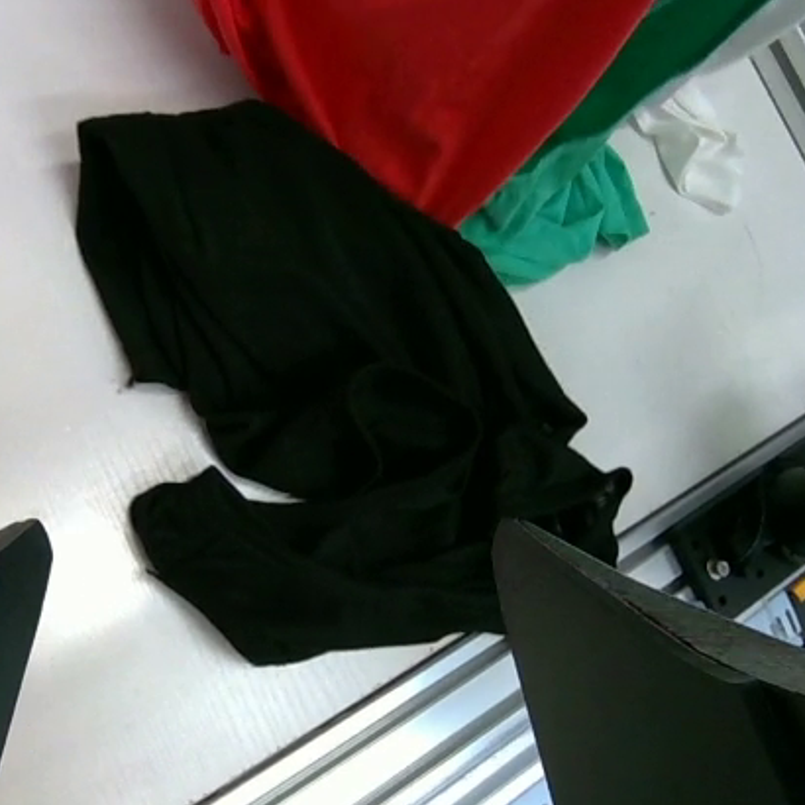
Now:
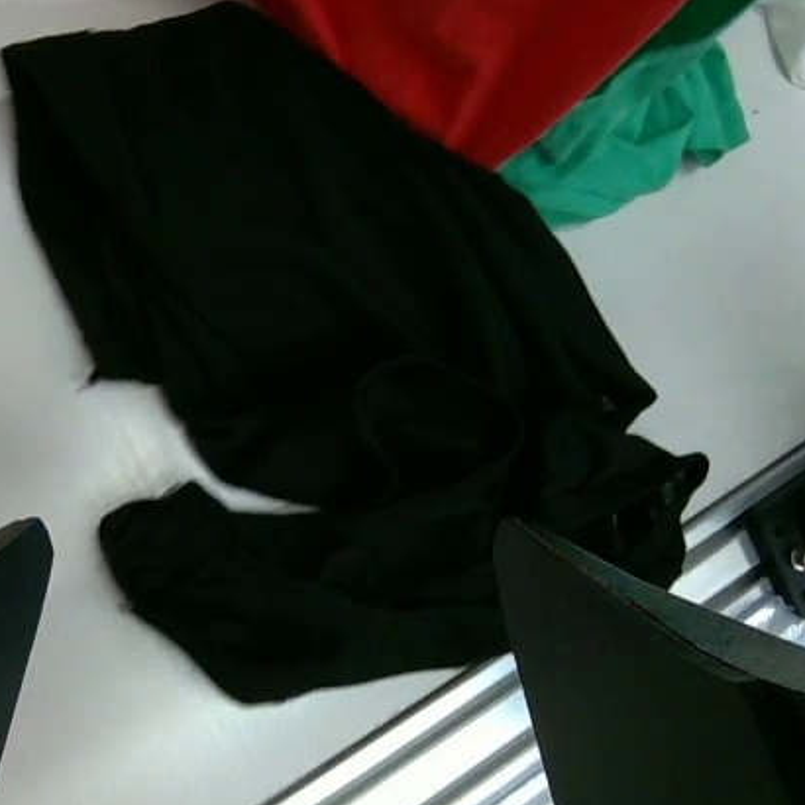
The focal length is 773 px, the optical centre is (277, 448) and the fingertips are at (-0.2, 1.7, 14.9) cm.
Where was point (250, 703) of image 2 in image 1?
[256, 663]
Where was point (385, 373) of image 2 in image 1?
[372, 379]
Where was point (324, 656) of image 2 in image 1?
[320, 625]
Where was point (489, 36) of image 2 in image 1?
[449, 123]
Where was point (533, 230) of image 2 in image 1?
[485, 277]
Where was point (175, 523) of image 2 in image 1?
[194, 504]
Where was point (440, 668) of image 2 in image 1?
[418, 643]
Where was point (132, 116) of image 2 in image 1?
[181, 173]
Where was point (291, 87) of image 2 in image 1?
[302, 160]
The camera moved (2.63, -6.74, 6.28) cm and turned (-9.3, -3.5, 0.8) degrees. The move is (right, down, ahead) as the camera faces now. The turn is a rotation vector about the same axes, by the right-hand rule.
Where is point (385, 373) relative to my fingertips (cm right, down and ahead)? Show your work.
Same point in image 1: (372, 379)
Lens distortion: small
Corrected for the turn = (372, 379) rotated by (9.3, 3.5, -0.8) degrees = (422, 246)
Disparity in y = 246 − 373 = -127 px
Pixels from centre = 246 − 448 = -202 px
Depth = (focal length × move down − pixels from centre × move ahead) ÷ disparity = (773 × (-6.74) − (-202) × 6.28) ÷ (-127) = (-5210.02 − (-1268.56)) ÷ (-127) = -3941.46 ÷ (-127) = 31.0 cm
Right of the camera = (x − centre x) × depth ÷ focal length = (385 − 277) × 31.0 ÷ 773 = 4.3 cm
Down from the camera = (y − centre y) × depth ÷ focal length = (373 − 448) × 31.0 ÷ 773 = -3.0 cm
Offset = (right, down, depth) − fingertips = (4.3, -3.0, 31.0) − (-0.2, 1.7, 14.9) = (4.5, -4.7, 16.1) cm
Between the fingers? no
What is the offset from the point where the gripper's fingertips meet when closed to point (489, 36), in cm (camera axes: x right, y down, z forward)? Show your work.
Same point in image 1: (449, 123)
Lens distortion: small
Corrected for the turn = (449, 123) rotated by (9.3, 3.5, -0.8) degrees = (511, -47)
Disparity in y = -47 − 36 = -83 px
Pixels from centre = -47 − 448 = -495 px
Depth = (focal length × move down − pixels from centre × move ahead) ÷ disparity = (773 × (-6.74) − (-495) × 6.28) ÷ (-83) = (-5210.02 − (-3108.6)) ÷ (-83) = -2101.42 ÷ (-83) = 25.3 cm
Right of the camera = (x − centre x) × depth ÷ focal length = (489 − 277) × 25.3 ÷ 773 = 6.9 cm
Down from the camera = (y − centre y) × depth ÷ focal length = (36 − 448) × 25.3 ÷ 773 = -13.5 cm
Offset = (right, down, depth) − fingertips = (6.9, -13.5, 25.3) − (-0.2, 1.7, 14.9) = (7.1, -15.2, 10.4) cm
Between the fingers? no
